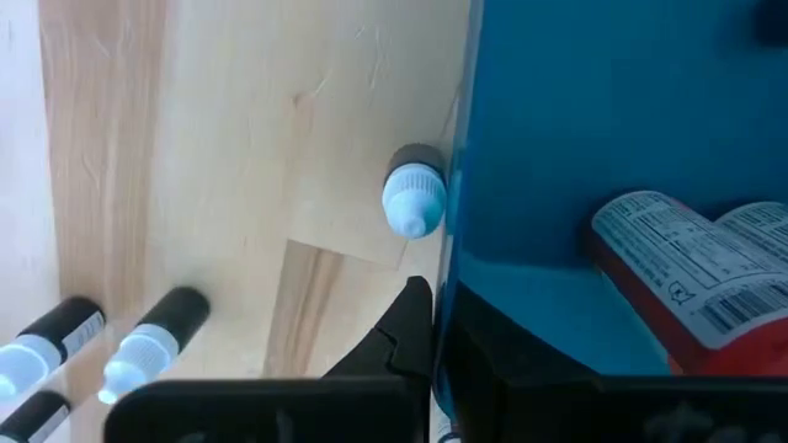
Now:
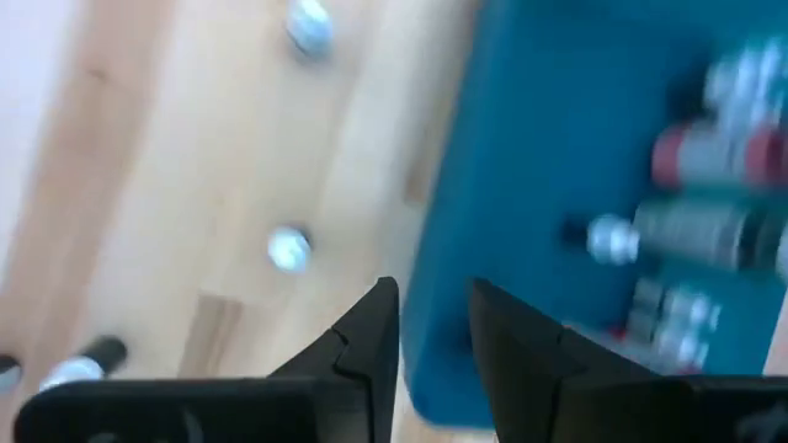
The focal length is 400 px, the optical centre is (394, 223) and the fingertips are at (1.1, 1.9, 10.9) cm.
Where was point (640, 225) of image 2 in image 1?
out of view
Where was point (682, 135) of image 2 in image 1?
out of view
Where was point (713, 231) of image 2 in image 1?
out of view
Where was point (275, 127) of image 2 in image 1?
out of view
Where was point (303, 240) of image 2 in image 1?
[433, 174]
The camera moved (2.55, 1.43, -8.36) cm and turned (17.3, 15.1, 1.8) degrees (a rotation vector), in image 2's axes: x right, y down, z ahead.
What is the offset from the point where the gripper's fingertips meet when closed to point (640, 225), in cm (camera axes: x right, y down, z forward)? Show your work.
Match in image 1: out of view, so can't triangulate
Depth by eye ≈ 25.2 cm
Right of the camera ≈ 15.7 cm
Down from the camera ≈ 0.1 cm
Offset = (right, down, depth) − fingertips = (15.7, 0.1, 25.2) − (1.1, 1.9, 10.9) = (14.6, -1.8, 14.3) cm
Between the fingers? no
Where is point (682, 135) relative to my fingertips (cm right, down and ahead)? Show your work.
Match in image 1: out of view, so can't triangulate
Depth by eye ≈ 23.8 cm
Right of the camera ≈ 17.4 cm
Down from the camera ≈ -5.3 cm
Offset = (right, down, depth) − fingertips = (17.4, -5.3, 23.8) − (1.1, 1.9, 10.9) = (16.3, -7.2, 12.9) cm
Between the fingers? no
